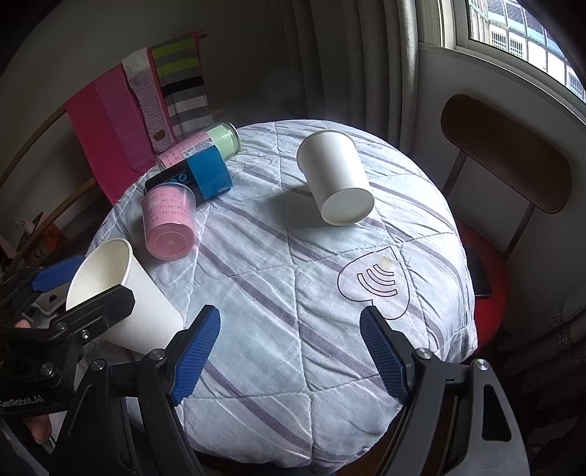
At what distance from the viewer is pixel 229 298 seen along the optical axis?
0.184m

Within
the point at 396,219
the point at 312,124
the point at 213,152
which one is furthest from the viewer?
the point at 312,124

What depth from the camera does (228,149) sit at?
0.325m

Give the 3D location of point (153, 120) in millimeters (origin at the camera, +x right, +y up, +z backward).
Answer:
(-621, 601, -771)

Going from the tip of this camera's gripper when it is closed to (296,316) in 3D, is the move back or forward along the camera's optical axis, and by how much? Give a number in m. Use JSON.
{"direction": "forward", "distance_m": 0.037}

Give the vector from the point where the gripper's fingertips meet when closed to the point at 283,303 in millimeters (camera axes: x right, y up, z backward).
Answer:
(-5, -5, -45)

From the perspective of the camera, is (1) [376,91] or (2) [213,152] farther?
(1) [376,91]

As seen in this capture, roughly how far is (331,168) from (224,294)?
14.7 centimetres

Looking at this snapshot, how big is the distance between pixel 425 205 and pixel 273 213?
0.175 metres

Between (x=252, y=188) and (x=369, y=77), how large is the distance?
2.254 feet

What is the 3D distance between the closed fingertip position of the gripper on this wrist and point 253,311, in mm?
53

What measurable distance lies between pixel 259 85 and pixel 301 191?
1.266 meters

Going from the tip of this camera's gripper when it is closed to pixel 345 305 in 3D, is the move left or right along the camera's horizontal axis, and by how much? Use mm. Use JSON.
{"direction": "right", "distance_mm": 42}

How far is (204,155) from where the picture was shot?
0.819 feet

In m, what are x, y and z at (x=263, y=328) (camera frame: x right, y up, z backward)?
(-0.019, -0.058, -0.163)

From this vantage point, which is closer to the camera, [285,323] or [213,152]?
[285,323]

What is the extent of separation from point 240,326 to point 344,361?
0.082 m

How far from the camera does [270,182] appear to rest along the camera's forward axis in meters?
0.285

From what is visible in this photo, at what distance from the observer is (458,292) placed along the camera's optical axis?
0.165m

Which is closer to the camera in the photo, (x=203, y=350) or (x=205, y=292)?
(x=203, y=350)

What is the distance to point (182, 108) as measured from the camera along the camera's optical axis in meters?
0.808

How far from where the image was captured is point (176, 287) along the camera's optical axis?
19.9 cm

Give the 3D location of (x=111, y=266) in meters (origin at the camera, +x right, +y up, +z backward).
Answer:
(-0.140, -0.012, -0.138)

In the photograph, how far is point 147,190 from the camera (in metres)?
0.231

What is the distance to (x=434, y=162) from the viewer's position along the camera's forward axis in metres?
0.642

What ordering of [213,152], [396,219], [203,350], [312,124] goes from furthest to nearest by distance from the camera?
[312,124] > [213,152] > [396,219] > [203,350]

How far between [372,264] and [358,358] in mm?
80
